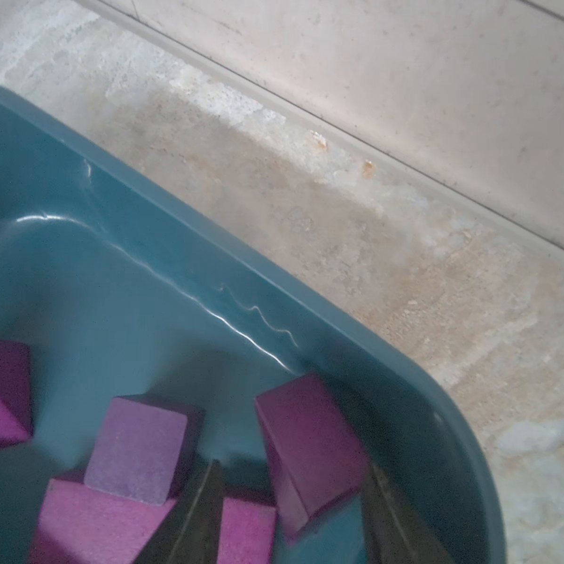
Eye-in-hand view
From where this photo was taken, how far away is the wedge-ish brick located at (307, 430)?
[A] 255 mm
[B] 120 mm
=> [B]
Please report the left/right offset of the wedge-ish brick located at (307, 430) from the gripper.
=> 5 mm to the right
